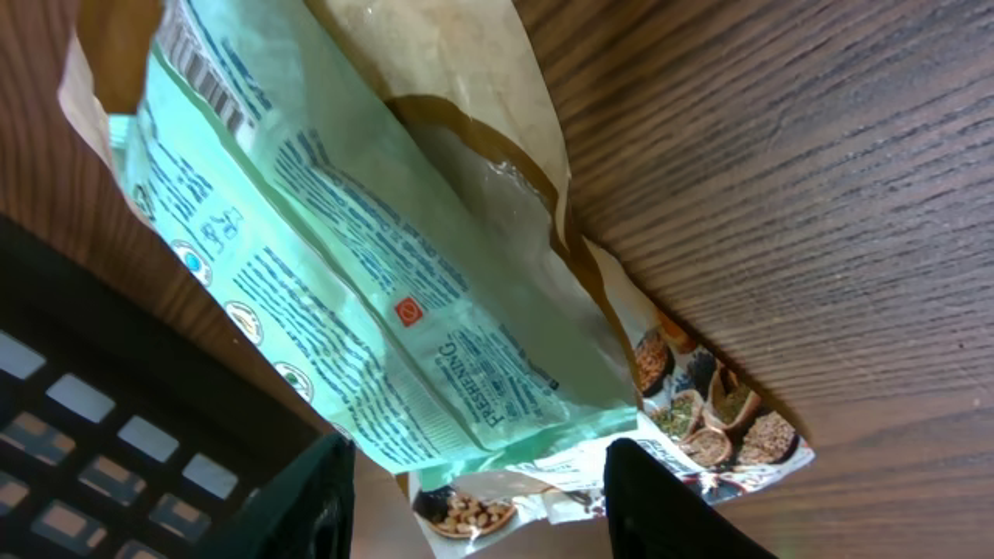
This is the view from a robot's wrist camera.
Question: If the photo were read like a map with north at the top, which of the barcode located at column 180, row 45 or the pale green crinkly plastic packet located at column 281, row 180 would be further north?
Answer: the barcode

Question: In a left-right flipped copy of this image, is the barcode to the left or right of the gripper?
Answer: right

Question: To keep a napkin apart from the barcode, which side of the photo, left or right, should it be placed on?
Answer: right

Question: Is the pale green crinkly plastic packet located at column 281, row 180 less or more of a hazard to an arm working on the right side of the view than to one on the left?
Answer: less

